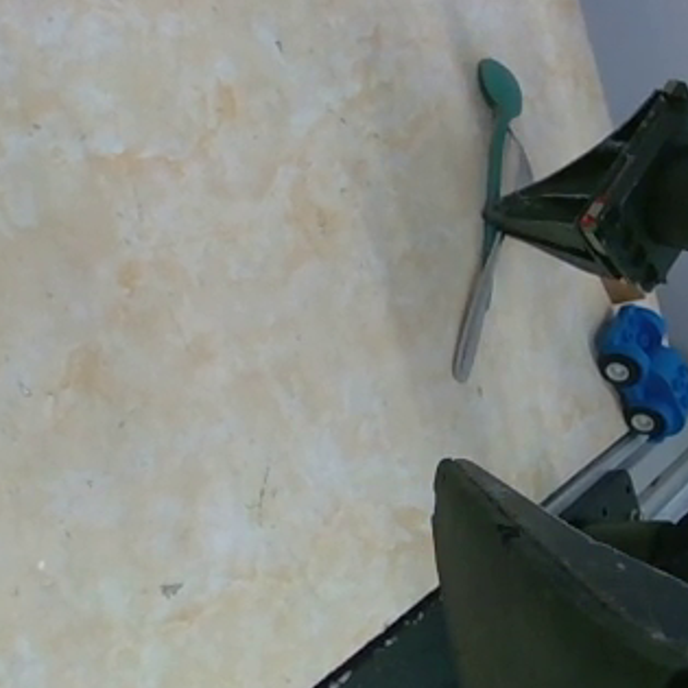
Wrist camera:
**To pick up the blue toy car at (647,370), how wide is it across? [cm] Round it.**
6 centimeters.

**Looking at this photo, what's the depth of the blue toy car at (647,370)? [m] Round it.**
0.67 meters.

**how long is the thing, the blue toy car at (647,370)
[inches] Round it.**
4 inches.

